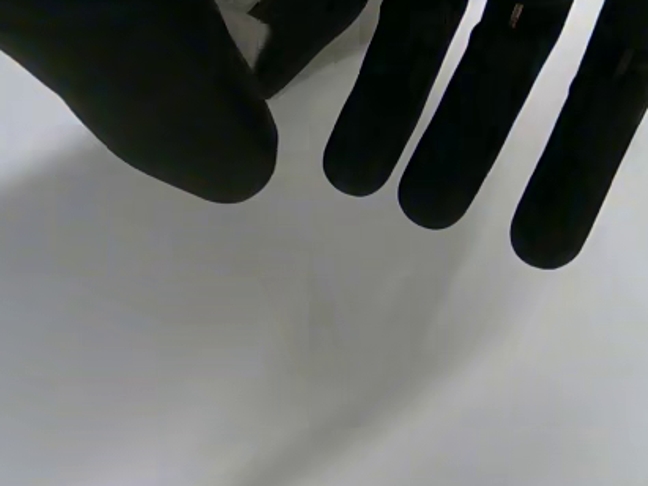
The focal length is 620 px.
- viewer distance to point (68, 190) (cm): 18.5
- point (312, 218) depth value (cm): 19.9
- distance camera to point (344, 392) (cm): 19.4
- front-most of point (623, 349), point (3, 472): point (3, 472)
